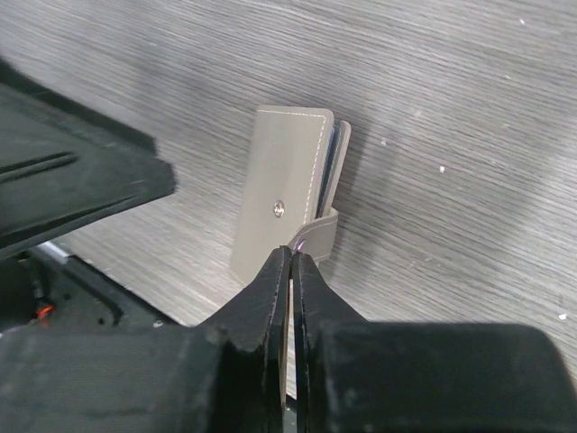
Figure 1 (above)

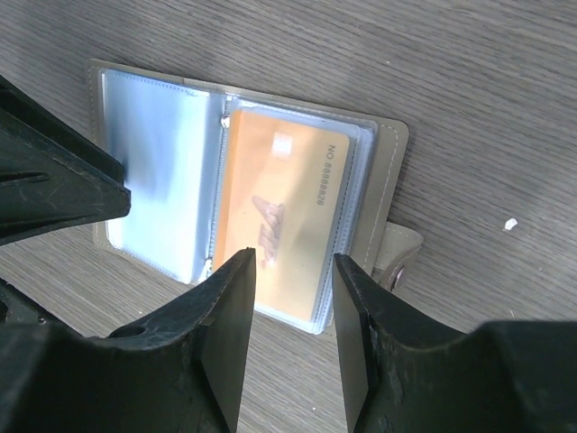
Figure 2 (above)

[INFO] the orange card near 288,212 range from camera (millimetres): 169
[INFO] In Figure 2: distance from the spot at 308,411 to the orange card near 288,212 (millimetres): 115
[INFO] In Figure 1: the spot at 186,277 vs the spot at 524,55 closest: spot at 524,55
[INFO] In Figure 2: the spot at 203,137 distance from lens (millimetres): 177
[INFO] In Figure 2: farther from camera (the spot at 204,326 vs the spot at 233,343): spot at 233,343
